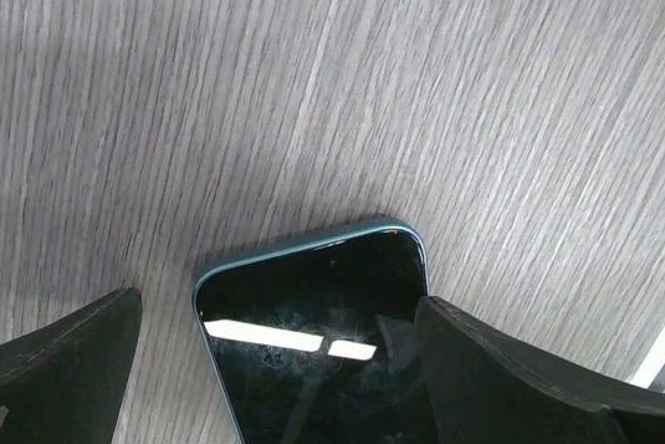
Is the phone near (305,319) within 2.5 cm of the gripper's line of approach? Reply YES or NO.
YES
